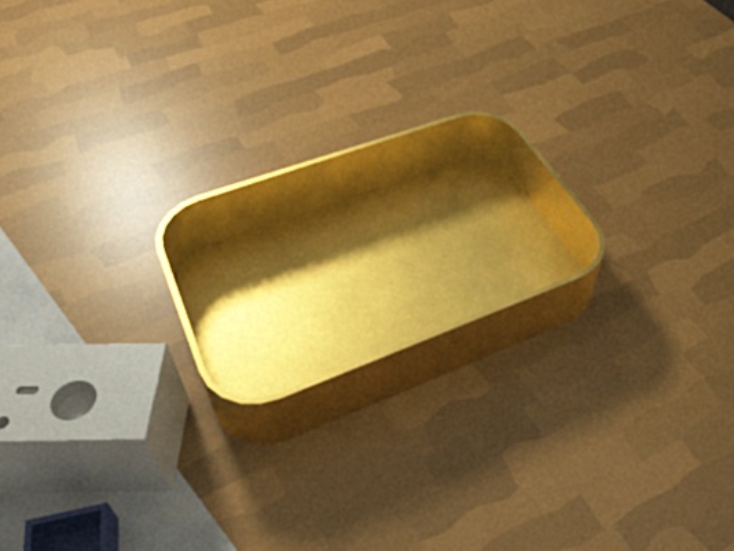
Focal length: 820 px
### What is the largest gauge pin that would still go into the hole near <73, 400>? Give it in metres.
0.023m.

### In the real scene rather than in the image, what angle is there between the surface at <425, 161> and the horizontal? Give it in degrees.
90 deg.

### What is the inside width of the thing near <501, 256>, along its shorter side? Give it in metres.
0.159m.

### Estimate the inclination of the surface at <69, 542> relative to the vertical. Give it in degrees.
90 deg.

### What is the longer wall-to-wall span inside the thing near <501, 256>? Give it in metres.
0.256m.

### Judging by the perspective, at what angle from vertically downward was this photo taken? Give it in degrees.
38 deg.

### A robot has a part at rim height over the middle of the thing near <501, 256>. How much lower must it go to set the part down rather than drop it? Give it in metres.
0.045m.

